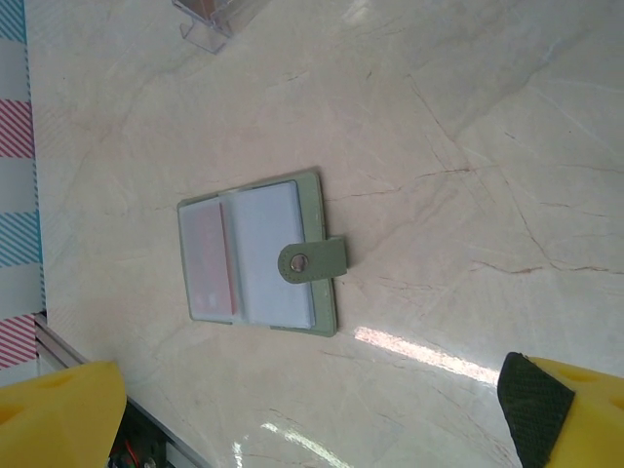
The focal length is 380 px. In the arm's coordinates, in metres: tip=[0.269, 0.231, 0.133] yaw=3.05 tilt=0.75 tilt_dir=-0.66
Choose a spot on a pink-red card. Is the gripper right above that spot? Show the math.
Pink-red card: pixel (207, 257)
Going straight down, the gripper lands at: (467, 287)
Error right in the picture ≈ -0.197 m
Error up in the picture ≈ 0.001 m
Picture right, in the arm's axes = (cos(yaw), sin(yaw)) = (cos(3.05), sin(3.05)) = (-0.996, 0.091)
Picture up, in the arm's axes = (-sin(yaw), cos(yaw)) = (-0.091, -0.996)
Move = error right · picture right + error up · picture up = -0.197 · (-0.996, 0.091) + 0.001 · (-0.091, -0.996) = (0.196, -0.019) m
New position = tip + move = (0.269, 0.231) + (0.196, -0.019) = (0.465, 0.212) m
Distance to move = √(0.196² + (-0.019)²) = 0.197 m
Lined up (within 0.02 m)? 0.197 ≥ 0.02, so no
